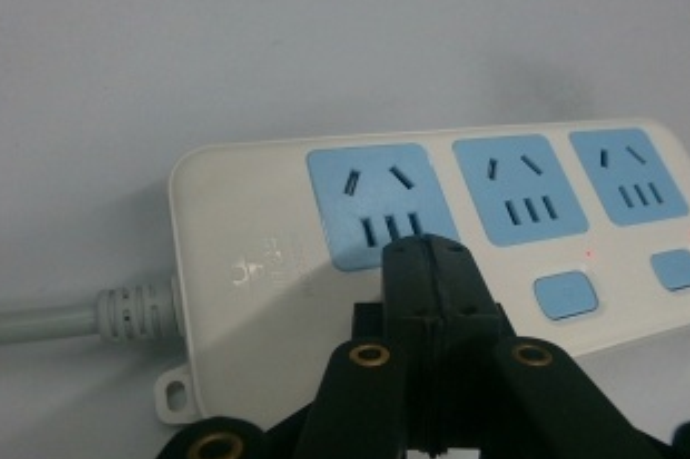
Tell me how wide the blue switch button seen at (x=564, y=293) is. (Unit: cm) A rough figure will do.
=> 1 centimetre.
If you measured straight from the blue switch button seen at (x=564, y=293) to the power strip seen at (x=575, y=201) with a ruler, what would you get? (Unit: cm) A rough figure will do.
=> 3 centimetres.
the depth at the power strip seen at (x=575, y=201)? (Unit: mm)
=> 140 millimetres.
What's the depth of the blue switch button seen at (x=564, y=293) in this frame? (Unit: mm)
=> 126 millimetres.
